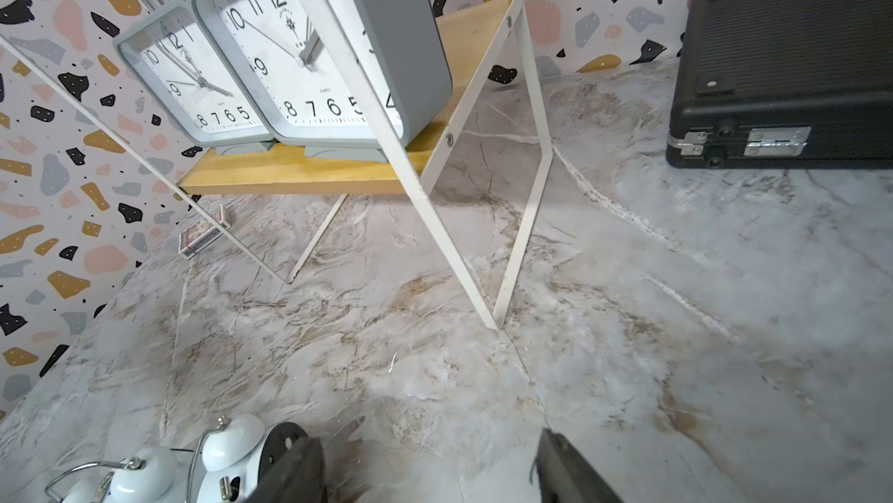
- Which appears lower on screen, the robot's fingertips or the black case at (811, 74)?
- The robot's fingertips.
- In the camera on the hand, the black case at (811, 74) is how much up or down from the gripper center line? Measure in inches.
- 3.2 inches up.
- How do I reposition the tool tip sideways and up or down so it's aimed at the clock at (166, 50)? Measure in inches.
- 8.1 inches left / 3.8 inches up.
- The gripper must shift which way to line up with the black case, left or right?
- Right.
